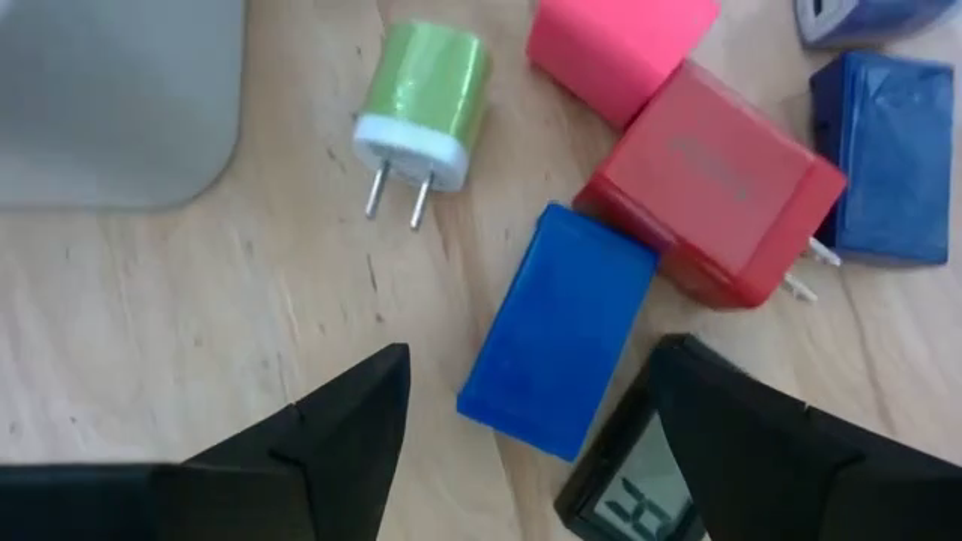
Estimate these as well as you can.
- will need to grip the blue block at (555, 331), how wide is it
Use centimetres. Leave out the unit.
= 3
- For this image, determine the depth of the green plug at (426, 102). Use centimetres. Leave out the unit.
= 12
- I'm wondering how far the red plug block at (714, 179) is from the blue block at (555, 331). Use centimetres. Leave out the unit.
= 6
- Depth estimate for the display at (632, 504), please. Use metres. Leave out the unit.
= 0.13
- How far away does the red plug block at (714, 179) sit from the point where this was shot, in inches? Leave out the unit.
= 5
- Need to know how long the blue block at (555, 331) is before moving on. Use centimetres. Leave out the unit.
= 6
